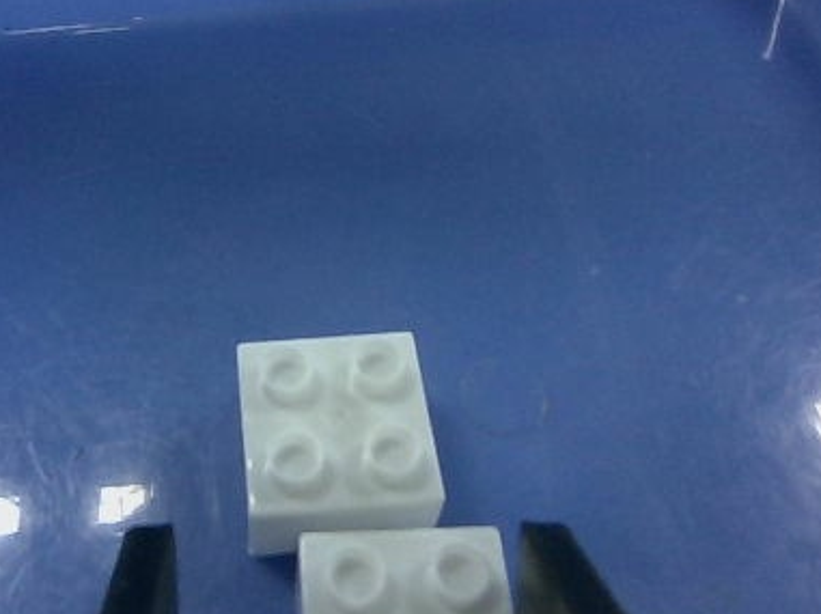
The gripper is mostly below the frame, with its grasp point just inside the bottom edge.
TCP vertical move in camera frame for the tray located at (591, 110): up
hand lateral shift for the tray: 6.4 centimetres right
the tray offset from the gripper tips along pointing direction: 8.5 centimetres
